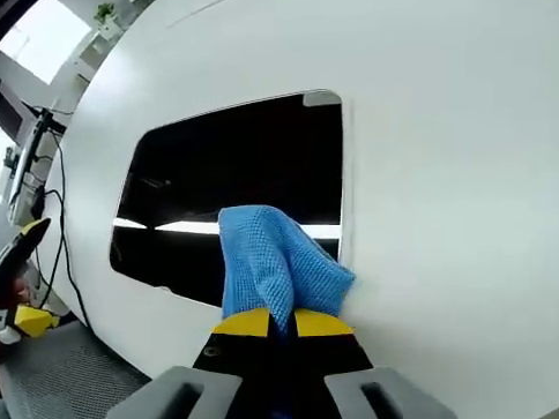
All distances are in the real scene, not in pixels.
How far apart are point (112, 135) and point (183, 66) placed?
0.151m

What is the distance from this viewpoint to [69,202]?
0.308 metres

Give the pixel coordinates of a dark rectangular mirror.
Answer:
[221, 186]

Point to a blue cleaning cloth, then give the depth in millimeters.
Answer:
(276, 263), 107 millimeters

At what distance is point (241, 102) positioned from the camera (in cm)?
19.6

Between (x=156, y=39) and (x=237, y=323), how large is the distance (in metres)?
0.551

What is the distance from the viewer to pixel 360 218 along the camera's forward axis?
13.3cm

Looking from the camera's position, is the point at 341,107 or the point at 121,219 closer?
the point at 341,107

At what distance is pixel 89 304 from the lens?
0.212m

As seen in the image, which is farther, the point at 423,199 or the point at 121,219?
the point at 121,219

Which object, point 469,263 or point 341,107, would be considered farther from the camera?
point 341,107

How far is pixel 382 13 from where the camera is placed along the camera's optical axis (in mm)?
173

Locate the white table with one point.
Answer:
(463, 94)

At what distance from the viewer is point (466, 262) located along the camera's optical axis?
0.103 metres

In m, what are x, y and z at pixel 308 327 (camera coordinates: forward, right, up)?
(0.089, 0.012, -0.047)

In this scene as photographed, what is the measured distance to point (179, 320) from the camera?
6.23 inches

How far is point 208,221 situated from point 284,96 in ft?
0.367

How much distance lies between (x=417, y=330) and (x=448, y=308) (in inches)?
0.82

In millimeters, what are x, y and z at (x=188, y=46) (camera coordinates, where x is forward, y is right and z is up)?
(286, -133, 244)

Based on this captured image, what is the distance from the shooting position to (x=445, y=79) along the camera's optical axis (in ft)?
0.435
